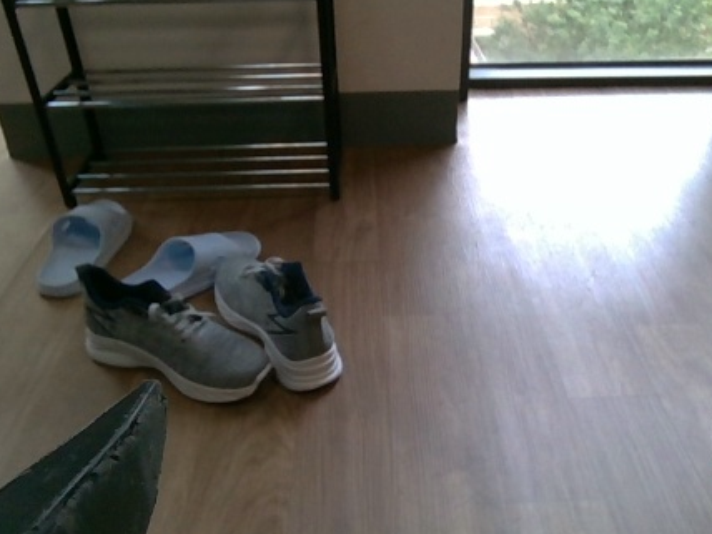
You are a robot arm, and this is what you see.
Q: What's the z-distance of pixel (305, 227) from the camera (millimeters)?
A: 1167 millimeters
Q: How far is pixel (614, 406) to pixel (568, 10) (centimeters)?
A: 135.3 centimeters
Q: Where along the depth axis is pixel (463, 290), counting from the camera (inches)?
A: 39.4 inches
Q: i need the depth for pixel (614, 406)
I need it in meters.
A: 0.792 meters
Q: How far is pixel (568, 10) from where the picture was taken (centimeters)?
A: 178.6 centimeters
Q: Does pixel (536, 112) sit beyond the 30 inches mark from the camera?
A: yes
